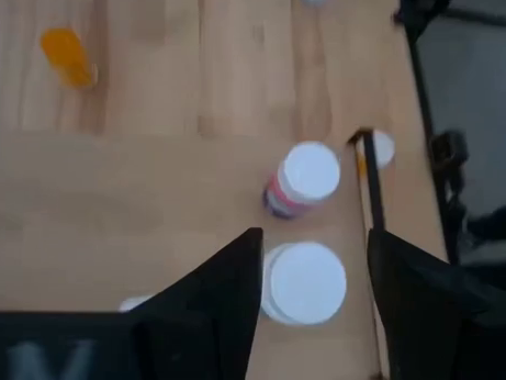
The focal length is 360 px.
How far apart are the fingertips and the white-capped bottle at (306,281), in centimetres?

Around 10 centimetres, I'd say.

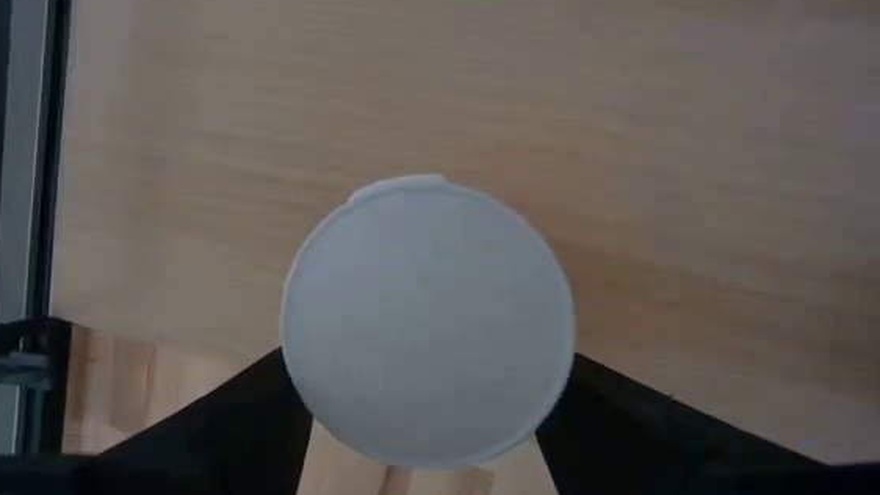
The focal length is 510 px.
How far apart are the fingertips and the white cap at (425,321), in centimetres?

Around 4 centimetres, I'd say.

